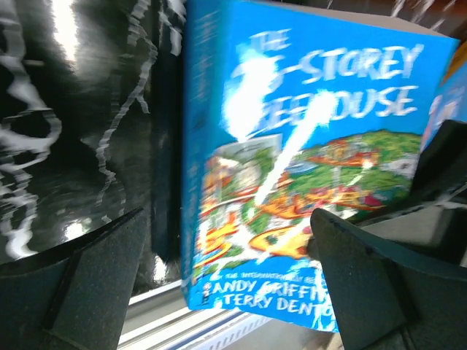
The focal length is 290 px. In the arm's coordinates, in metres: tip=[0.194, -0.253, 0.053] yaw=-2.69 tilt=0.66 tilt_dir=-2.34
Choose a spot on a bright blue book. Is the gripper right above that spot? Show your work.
Bright blue book: pixel (309, 100)
Where the gripper would land: (211, 195)
Gap right in the image ~ 0.054 m
Gap up in the image ~ 0.048 m
Image right, in the arm's axes = (cos(yaw), sin(yaw)) = (cos(-2.69), sin(-2.69)) = (-0.900, -0.436)
Image up, in the arm's axes = (-sin(yaw), cos(yaw)) = (0.436, -0.900)
Move = gap right * image right + gap up * image up = 0.054 * (-0.900, -0.436) + 0.048 * (0.436, -0.900) = (-0.028, -0.067) m
New position = tip + move = (0.194, -0.253) + (-0.028, -0.067) = (0.166, -0.320) m
Length of the move = sqrt((-0.028)**2 + (-0.067)**2) = 0.073 m
Lined up (within 0.02 m)? 0.073 >= 0.02, so no
